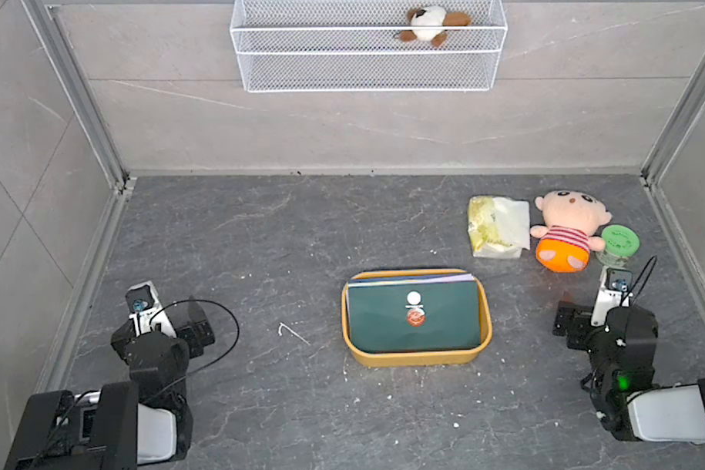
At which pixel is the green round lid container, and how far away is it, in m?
(622, 243), 1.049 m
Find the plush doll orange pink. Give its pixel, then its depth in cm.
(566, 240), 104.3 cm
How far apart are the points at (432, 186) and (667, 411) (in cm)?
67.6
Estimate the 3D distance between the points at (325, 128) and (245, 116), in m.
0.166
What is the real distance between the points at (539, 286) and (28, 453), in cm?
84.8
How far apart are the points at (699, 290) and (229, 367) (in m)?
0.904
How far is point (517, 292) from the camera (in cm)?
104.3
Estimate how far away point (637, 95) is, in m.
1.118
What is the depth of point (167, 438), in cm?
66.3
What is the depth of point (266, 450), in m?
0.860
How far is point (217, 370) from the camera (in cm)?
94.4
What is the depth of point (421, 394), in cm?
91.2
